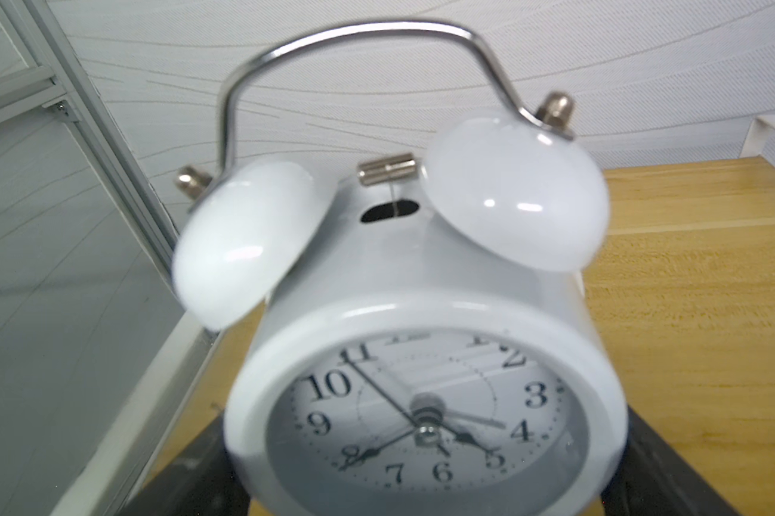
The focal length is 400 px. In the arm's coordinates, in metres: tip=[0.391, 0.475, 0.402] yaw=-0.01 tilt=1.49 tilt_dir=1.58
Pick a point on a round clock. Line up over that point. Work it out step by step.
Round clock: at (426, 409)
Spot straight below the gripper: (421, 431)
Gap right in the image: about 0.003 m
Gap up in the image: about -0.005 m (measured parallel to the ground, though from here the point appears above the landing spot)
Image right, in the arm's axes = (cos(yaw), sin(yaw)) = (cos(-0.01), sin(-0.01)) = (1.000, -0.010)
Image up, in the arm's axes = (-sin(yaw), cos(yaw)) = (0.010, 1.000)
Move = gap right * image right + gap up * image up = 0.003 * (1.000, -0.010) + (-0.005) * (0.010, 1.000) = (0.003, -0.005) m
Target = tip + move = (0.391, 0.475) + (0.003, -0.005) = (0.394, 0.470) m
Length of the move = sqrt(0.003^2 + (-0.005)^2) = 0.006 m
Already lined up (within 0.02 m)? 0.006 < 0.02, so yes
